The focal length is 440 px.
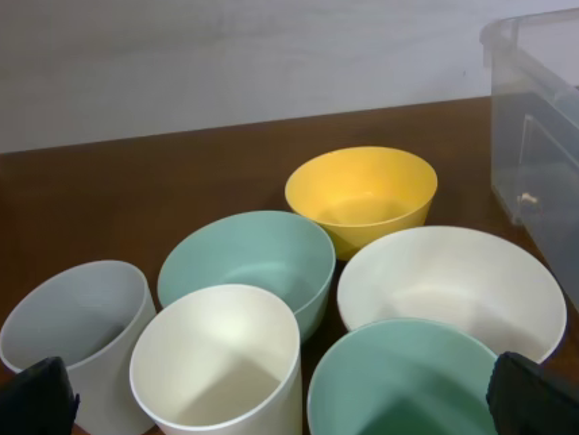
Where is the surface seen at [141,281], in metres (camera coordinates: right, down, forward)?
(-0.081, 0.035, 0.238)

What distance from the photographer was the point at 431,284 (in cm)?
29.9

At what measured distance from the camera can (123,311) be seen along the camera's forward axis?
264mm

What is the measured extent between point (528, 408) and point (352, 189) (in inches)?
13.13

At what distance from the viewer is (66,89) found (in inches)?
23.89

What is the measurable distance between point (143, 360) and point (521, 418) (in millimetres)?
157

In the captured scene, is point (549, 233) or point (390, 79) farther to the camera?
point (390, 79)

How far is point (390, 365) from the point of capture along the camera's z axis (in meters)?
0.199

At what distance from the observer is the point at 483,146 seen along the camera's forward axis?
464mm

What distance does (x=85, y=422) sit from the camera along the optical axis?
8.88 inches

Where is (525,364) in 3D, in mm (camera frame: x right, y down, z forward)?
(46, 28, 84)

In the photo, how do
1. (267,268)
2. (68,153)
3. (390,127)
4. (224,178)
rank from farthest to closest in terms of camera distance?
1. (68,153)
2. (390,127)
3. (224,178)
4. (267,268)

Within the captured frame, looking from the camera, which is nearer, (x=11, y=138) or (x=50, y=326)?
(x=50, y=326)

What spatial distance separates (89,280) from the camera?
0.253 m

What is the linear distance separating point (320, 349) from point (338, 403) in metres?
0.094

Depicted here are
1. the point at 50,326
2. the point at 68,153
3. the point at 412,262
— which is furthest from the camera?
the point at 68,153

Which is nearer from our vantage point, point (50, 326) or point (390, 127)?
point (50, 326)

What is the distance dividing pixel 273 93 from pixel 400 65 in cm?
16.6

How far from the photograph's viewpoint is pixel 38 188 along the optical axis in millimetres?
554

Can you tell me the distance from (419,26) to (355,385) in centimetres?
46.6

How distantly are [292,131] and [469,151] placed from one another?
219mm

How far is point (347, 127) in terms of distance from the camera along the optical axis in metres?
0.553

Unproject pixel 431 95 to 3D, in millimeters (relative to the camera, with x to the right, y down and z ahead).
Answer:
(185, -159, 573)
